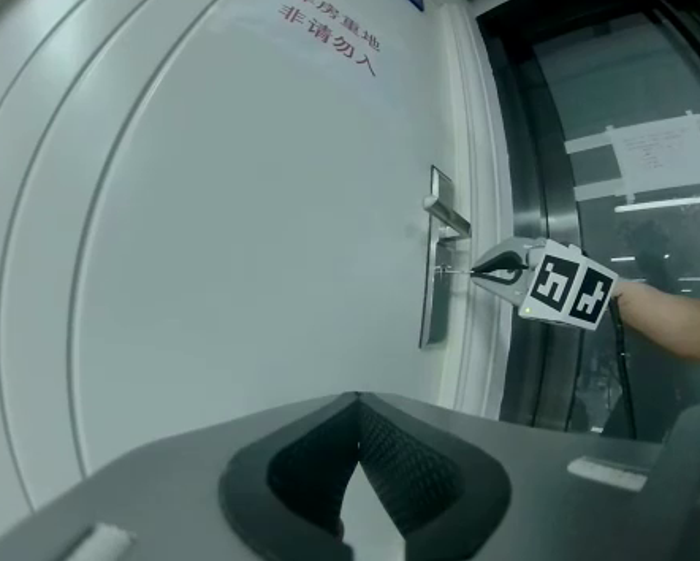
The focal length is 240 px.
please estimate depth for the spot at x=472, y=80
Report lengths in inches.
19.0 inches.

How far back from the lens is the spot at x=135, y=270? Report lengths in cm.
Its depth is about 16.3 centimeters.

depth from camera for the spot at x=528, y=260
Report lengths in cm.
24.6 centimeters from the camera.

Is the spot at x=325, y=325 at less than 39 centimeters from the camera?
Yep.

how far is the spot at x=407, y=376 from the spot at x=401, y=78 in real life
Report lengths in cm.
~53.3 centimeters

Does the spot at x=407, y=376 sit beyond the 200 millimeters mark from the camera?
Yep.

